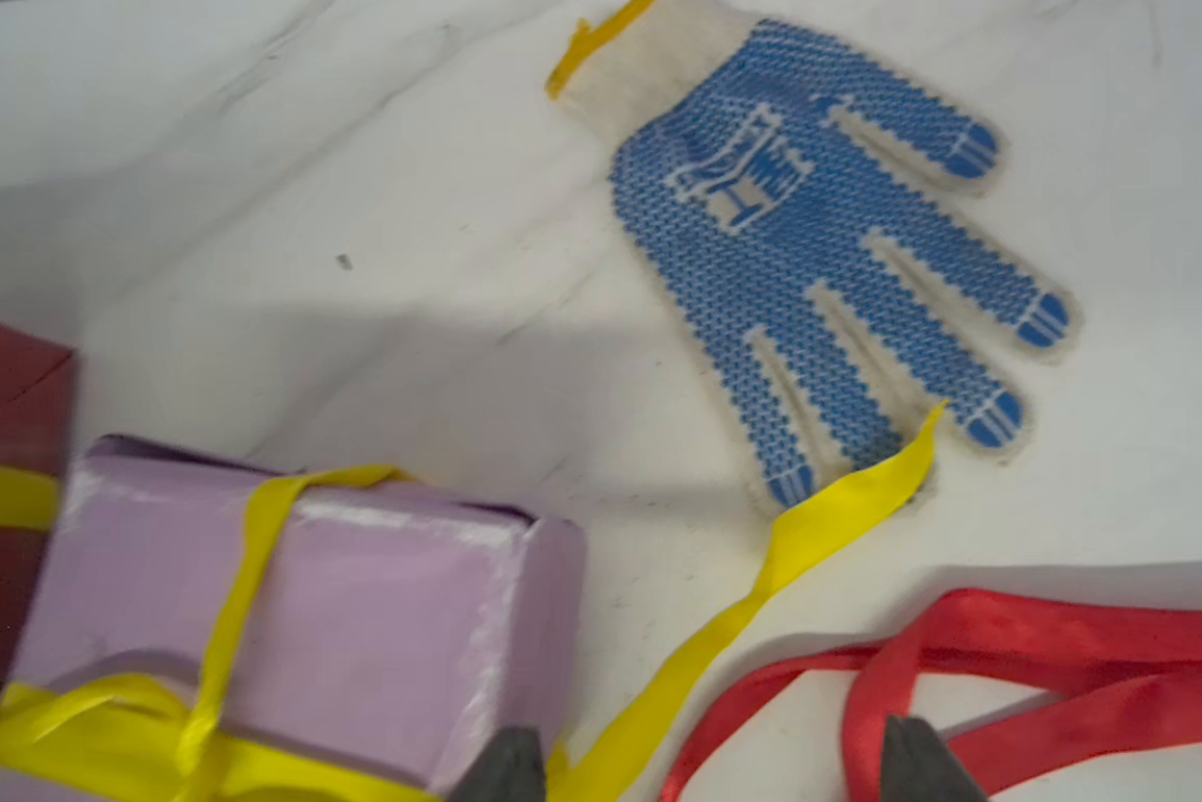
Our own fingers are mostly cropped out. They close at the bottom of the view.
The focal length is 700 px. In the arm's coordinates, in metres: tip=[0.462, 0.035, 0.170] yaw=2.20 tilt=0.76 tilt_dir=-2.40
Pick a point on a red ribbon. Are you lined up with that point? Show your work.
Red ribbon: at (1122, 706)
Spot straight below the gripper: (755, 655)
Error right in the picture ~ 0.113 m
Error up in the picture ~ -0.012 m
Picture right, in the arm's axes = (cos(yaw), sin(yaw)) = (cos(2.20), sin(2.20)) = (-0.589, 0.808)
Picture up, in the arm's axes = (-sin(yaw), cos(yaw)) = (-0.808, -0.589)
Move = error right * picture right + error up * picture up = 0.113 * (-0.589, 0.808) + (-0.012) * (-0.808, -0.589) = (-0.057, 0.098) m
Target = tip + move = (0.462, 0.035) + (-0.057, 0.098) = (0.405, 0.133) m
Length of the move = sqrt((-0.057)**2 + 0.098**2) = 0.113 m
Lined up (within 0.02 m)? 0.113 >= 0.02, so no
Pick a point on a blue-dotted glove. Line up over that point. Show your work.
Blue-dotted glove: at (810, 230)
Spot straight below the gripper: (755, 655)
Error right in the picture ~ 0.023 m
Error up in the picture ~ 0.143 m
Picture right, in the arm's axes = (cos(yaw), sin(yaw)) = (cos(2.20), sin(2.20)) = (-0.589, 0.808)
Picture up, in the arm's axes = (-sin(yaw), cos(yaw)) = (-0.808, -0.589)
Move = error right * picture right + error up * picture up = 0.023 * (-0.589, 0.808) + 0.143 * (-0.808, -0.589) = (-0.129, -0.066) m
Target = tip + move = (0.462, 0.035) + (-0.129, -0.066) = (0.333, -0.031) m
Length of the move = sqrt((-0.129)**2 + (-0.066)**2) = 0.145 m
Lined up before the move (within 0.02 m)? 0.145 >= 0.02, so no
